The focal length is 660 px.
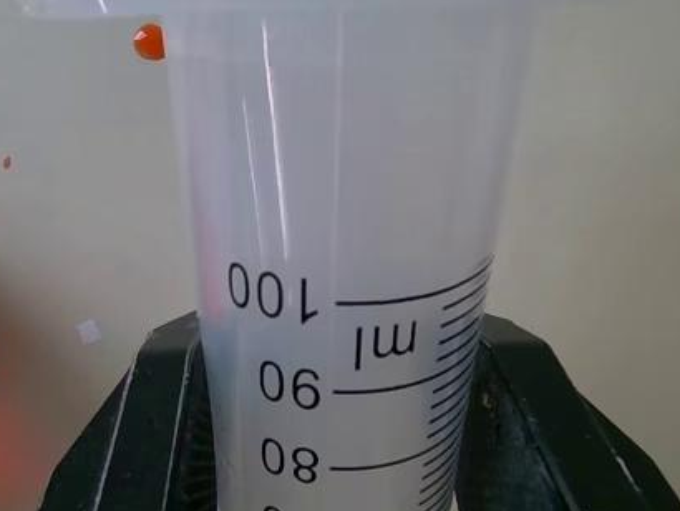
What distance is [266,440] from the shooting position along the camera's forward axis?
0.070 meters

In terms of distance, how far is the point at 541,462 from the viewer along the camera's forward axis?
62 mm

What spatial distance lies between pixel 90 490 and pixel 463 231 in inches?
1.69

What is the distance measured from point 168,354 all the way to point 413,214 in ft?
0.102

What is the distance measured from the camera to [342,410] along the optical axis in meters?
0.067

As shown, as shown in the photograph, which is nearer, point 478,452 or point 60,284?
point 478,452

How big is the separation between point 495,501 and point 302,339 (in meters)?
0.029

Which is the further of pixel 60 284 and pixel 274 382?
pixel 60 284

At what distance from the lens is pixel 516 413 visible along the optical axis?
0.222 feet

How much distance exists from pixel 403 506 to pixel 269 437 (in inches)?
0.72

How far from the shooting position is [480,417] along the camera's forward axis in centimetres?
7.7

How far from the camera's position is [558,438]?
0.064 m

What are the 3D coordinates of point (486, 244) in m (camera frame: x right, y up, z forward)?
(0.015, 0.001, 0.070)

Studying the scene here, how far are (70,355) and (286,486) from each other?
81 mm

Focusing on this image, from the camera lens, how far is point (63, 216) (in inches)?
5.12

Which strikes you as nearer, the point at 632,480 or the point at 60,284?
the point at 632,480

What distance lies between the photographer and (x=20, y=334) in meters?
0.135

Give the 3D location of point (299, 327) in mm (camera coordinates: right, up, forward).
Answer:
(-4, -7, 64)

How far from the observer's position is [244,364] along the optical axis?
6.8 cm

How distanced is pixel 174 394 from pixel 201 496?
11mm

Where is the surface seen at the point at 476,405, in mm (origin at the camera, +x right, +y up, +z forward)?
(16, -18, 79)
